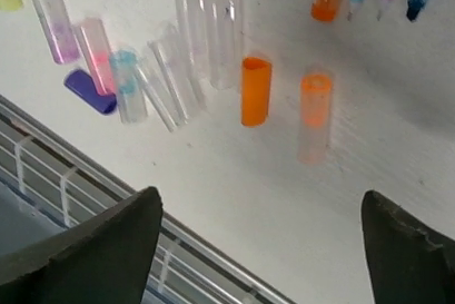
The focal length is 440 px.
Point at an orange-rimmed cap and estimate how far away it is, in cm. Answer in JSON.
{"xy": [316, 84], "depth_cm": 18.2}
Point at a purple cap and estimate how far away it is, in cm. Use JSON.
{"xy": [79, 81], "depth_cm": 24.7}
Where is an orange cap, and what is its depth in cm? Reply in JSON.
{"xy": [257, 68], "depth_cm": 18.7}
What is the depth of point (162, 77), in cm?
22.2
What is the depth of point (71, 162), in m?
0.328
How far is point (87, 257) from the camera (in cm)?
9.6
